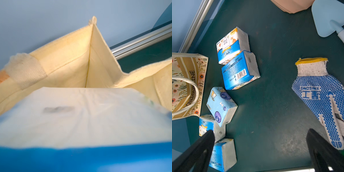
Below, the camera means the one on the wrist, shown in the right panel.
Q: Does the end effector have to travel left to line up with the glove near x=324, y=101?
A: no
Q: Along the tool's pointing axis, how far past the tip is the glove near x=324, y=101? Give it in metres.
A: It's 0.129 metres.
